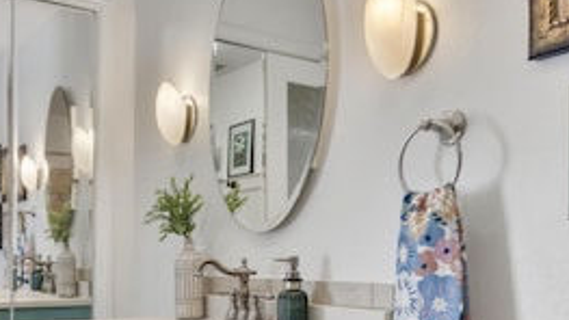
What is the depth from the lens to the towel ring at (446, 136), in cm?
135.2
